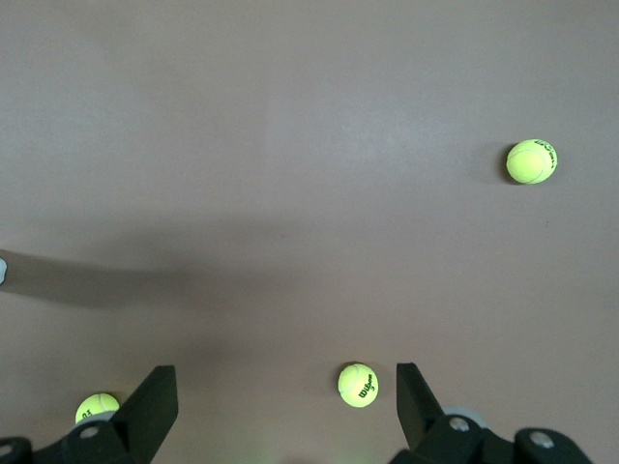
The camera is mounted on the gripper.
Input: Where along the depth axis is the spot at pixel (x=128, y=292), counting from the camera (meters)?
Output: 0.653
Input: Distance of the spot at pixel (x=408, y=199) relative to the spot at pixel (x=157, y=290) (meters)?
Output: 0.457
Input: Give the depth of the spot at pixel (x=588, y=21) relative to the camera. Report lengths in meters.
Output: 0.561
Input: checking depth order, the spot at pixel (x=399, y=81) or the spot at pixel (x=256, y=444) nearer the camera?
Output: spot at pixel (x=399, y=81)
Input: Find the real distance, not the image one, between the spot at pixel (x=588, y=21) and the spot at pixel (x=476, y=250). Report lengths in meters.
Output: 0.382
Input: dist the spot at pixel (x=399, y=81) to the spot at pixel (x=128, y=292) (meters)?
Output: 0.577
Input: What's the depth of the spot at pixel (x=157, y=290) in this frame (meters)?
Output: 0.651
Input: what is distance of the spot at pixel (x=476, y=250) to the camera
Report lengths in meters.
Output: 0.626
